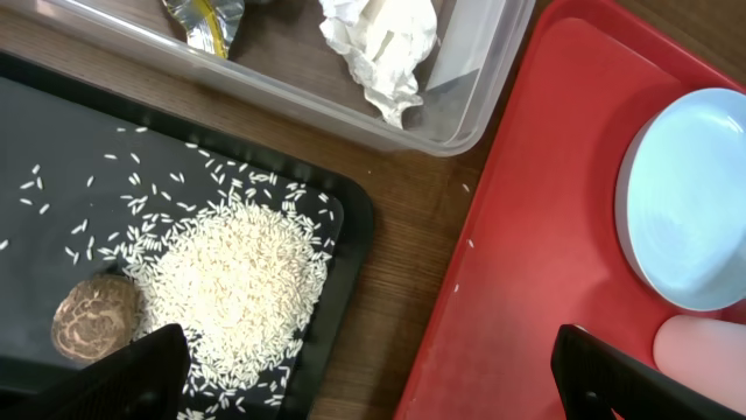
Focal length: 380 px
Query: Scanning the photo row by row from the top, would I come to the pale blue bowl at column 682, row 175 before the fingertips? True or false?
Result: True
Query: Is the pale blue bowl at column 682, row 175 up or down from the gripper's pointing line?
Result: Down
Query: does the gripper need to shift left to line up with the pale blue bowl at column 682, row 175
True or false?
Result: False
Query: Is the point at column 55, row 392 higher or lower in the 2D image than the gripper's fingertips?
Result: Lower
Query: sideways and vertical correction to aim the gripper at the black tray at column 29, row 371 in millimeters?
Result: Left by 194 millimetres, then down by 102 millimetres
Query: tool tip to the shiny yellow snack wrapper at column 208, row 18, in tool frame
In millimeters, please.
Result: Left by 91 millimetres, then up by 77 millimetres, then forward by 161 millimetres
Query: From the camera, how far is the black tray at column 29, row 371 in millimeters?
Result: ~212 millimetres
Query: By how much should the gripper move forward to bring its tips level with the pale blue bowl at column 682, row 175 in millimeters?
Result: ~235 millimetres
